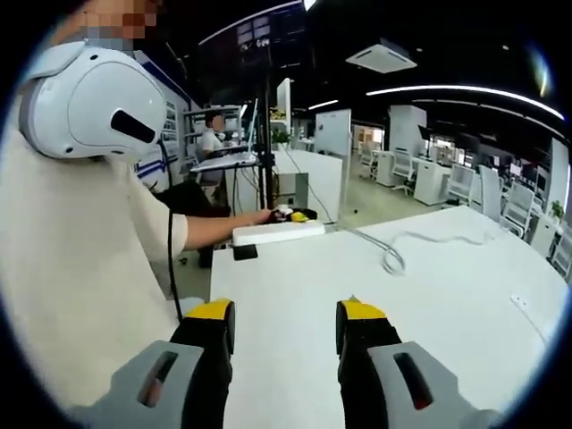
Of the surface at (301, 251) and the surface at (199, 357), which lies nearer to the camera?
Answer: The surface at (199, 357)
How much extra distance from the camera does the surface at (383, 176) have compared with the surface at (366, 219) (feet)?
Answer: 4.7 ft
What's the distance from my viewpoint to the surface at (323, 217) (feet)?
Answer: 6.9 ft
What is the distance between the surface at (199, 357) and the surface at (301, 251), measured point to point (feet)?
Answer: 1.1 ft
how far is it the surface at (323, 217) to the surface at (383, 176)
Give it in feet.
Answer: 8.3 ft
